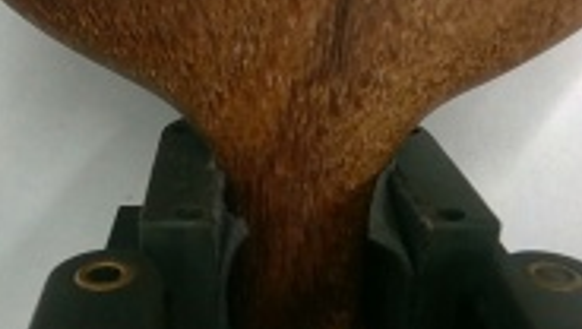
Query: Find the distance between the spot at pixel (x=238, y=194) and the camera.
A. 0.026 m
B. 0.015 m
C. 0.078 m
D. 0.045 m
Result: C
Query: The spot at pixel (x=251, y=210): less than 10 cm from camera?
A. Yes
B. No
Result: A
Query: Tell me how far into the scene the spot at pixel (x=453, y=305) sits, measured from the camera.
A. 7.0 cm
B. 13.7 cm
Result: A
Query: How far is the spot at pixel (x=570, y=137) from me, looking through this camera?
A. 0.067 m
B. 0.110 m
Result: B
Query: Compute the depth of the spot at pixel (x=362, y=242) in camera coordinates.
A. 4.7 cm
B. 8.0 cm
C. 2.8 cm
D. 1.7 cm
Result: B
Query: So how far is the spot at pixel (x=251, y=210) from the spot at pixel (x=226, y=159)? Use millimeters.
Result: 6 mm
